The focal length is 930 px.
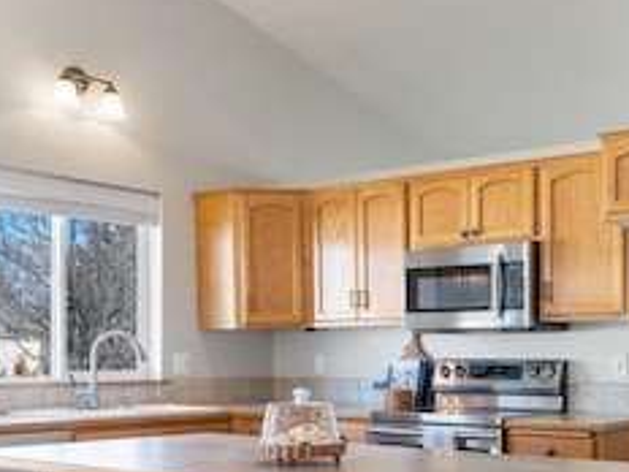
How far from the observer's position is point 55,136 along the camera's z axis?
16.2 ft

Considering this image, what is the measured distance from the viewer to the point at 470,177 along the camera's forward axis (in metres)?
4.56

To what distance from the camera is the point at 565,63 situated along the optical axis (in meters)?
5.16

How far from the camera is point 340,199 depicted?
522cm

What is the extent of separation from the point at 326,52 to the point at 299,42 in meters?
0.18

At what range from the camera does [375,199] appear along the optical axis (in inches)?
198

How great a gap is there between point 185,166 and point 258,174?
52 cm

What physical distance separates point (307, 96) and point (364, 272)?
1627 mm

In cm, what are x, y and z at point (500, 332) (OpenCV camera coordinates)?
(95, 49, 463)

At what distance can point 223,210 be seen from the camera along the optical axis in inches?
212

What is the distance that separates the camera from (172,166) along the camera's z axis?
546 cm

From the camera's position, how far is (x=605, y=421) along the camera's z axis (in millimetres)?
3752

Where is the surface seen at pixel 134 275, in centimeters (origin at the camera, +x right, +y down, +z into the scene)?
(-98, 24, 536)

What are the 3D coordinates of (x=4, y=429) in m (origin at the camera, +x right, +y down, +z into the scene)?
(-1.22, 0.78, 3.84)

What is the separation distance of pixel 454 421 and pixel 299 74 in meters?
2.82

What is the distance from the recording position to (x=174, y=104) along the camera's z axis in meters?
5.47
